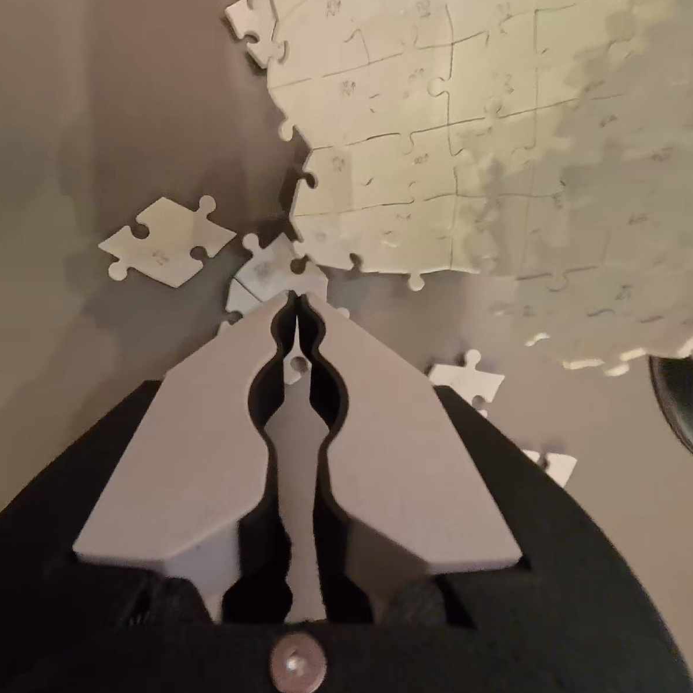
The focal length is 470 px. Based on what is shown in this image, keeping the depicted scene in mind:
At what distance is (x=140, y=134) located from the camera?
15.2cm

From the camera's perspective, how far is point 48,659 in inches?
1.96

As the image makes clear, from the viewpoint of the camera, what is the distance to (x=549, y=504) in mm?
76

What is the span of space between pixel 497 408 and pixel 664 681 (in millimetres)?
129

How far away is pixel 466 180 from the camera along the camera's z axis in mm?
174

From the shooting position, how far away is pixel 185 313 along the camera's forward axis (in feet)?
0.49

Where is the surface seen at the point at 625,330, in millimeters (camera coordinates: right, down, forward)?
(70, -4, 129)

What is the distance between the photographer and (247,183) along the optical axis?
163mm

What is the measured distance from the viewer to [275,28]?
0.409 feet

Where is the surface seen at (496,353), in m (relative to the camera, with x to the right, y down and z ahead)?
(0.055, 0.002, 0.187)

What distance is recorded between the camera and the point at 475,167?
172 mm

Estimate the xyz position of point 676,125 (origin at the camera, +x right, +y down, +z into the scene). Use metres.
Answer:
(0.088, -0.060, 0.137)

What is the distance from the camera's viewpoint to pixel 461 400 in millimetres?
95
